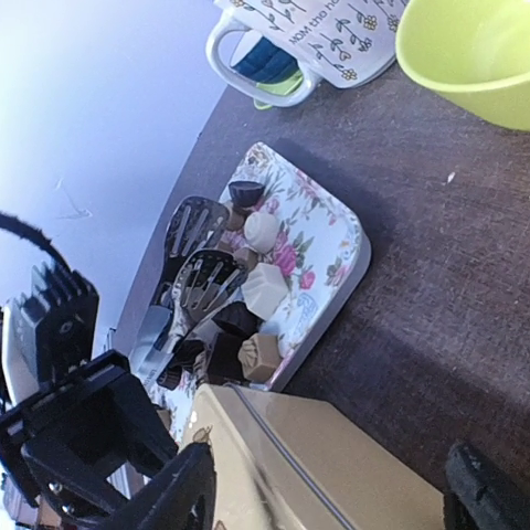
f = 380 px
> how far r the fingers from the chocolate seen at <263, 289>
I'd put it at 141 millimetres.
